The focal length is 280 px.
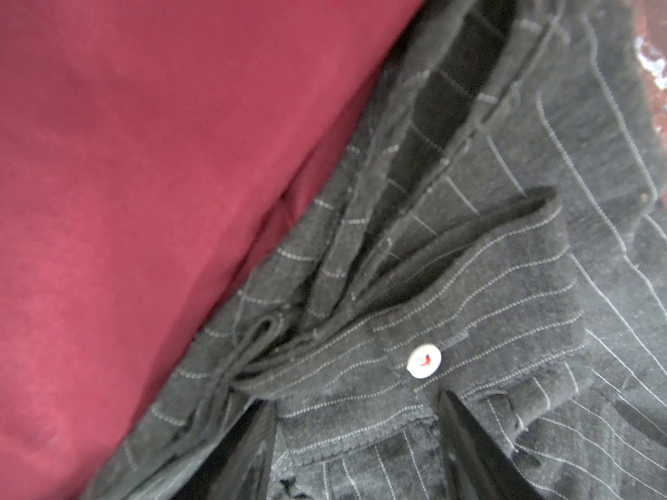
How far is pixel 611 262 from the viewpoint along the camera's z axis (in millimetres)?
84

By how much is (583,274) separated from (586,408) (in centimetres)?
7.8

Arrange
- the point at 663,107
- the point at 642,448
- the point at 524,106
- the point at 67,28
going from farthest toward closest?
the point at 642,448, the point at 663,107, the point at 524,106, the point at 67,28

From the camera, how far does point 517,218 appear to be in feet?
0.24

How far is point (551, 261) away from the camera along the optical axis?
7.6cm

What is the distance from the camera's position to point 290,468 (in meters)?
0.09

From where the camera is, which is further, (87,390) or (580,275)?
(580,275)

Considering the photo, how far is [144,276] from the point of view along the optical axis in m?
0.06

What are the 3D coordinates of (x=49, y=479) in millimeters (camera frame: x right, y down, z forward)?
(-69, 53, 75)

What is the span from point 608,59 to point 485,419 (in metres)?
0.10

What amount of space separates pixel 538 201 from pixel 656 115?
0.213ft

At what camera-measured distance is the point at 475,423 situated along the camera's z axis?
0.07m

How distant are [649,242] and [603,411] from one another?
0.309 feet

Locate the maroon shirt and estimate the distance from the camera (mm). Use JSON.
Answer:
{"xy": [132, 173], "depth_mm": 51}

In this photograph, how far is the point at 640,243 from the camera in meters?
0.08

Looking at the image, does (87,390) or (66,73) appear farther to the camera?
(87,390)

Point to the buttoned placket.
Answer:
(424, 361)

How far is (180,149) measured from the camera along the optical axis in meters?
0.05

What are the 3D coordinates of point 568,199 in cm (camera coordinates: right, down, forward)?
(6.7, -1.4, 7.4)
